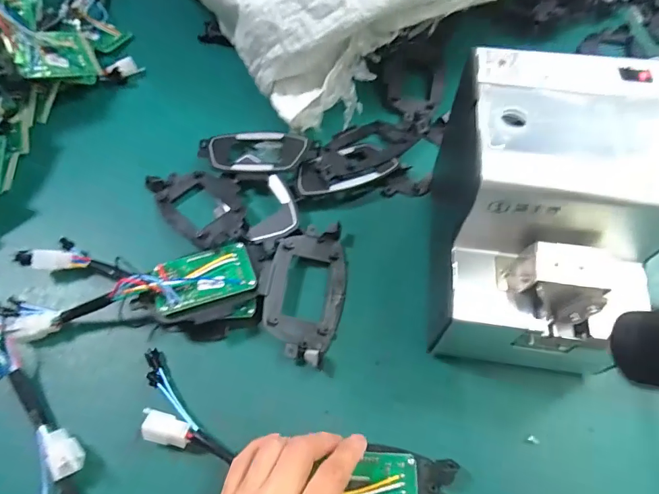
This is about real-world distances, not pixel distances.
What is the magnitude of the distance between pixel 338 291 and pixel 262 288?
65mm

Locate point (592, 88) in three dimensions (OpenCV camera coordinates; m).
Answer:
(0.165, -0.100, 0.256)

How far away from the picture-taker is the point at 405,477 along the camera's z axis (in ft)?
0.898

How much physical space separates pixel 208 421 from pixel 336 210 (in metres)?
0.207

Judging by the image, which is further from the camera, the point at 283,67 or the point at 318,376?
the point at 283,67

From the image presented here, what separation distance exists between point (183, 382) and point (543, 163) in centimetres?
29.2

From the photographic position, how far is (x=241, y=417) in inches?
12.08

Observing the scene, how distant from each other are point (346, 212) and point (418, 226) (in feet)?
0.225

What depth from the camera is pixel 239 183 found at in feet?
1.293

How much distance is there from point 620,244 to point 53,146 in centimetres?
54.4

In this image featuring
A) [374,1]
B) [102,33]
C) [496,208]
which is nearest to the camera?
[496,208]

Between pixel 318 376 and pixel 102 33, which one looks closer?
pixel 318 376

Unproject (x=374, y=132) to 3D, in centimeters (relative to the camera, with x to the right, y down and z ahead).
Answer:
(4.8, -12.2, 43.7)

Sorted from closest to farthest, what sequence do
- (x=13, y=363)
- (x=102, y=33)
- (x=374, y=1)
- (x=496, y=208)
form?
(x=496, y=208)
(x=13, y=363)
(x=374, y=1)
(x=102, y=33)

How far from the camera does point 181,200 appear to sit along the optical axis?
1.305 ft

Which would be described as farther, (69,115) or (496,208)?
(69,115)

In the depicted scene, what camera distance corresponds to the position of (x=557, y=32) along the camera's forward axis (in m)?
0.526

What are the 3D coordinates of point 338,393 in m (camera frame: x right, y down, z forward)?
(0.007, 0.110, 0.309)

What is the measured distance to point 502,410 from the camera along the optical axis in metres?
0.301

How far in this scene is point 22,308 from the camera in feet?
1.086

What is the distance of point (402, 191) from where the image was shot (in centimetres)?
40.0

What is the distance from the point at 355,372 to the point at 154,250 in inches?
14.21

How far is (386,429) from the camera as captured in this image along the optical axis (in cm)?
30.4
